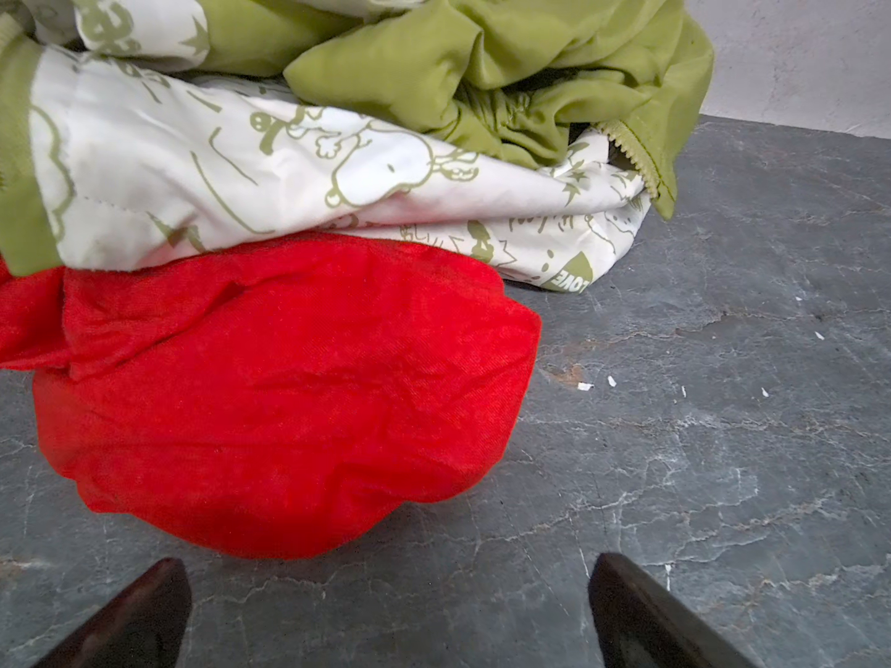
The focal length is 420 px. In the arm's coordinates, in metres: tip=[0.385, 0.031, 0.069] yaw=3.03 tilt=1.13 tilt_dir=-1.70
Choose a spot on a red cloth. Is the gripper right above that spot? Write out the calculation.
Red cloth: pixel (282, 387)
Going straight down, the gripper lands at: (384, 627)
Offset right in the image ≈ -0.029 m
Offset up in the image ≈ 0.045 m
Image right, in the arm's axes = (cos(yaw), sin(yaw)) = (cos(3.03), sin(3.03)) = (-0.994, 0.111)
Image up, in the arm's axes = (-sin(yaw), cos(yaw)) = (-0.111, -0.994)
Move = offset right · image right + offset up · image up = -0.029 · (-0.994, 0.111) + 0.045 · (-0.111, -0.994) = (0.024, -0.048) m
Goal = tip + move = (0.385, 0.031) + (0.024, -0.048) = (0.409, -0.017) m
Length of the move = √(0.024² + (-0.048)²) = 0.054 m
Lined up (within 0.02 m)? 0.054 ≥ 0.02, so no
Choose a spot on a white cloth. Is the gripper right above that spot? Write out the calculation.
White cloth: pixel (175, 168)
Going straight down, the gripper lands at: (384, 627)
Offset right in the image ≈ -0.048 m
Offset up in the image ≈ 0.068 m
Image right, in the arm's axes = (cos(yaw), sin(yaw)) = (cos(3.03), sin(3.03)) = (-0.994, 0.111)
Image up, in the arm's axes = (-sin(yaw), cos(yaw)) = (-0.111, -0.994)
Move = offset right · image right + offset up · image up = -0.048 · (-0.994, 0.111) + 0.068 · (-0.111, -0.994) = (0.040, -0.073) m
Goal = tip + move = (0.385, 0.031) + (0.040, -0.073) = (0.425, -0.042) m
Length of the move = √(0.040² + (-0.073)²) = 0.083 m
Lined up (within 0.02 m)? 0.083 ≥ 0.02, so no
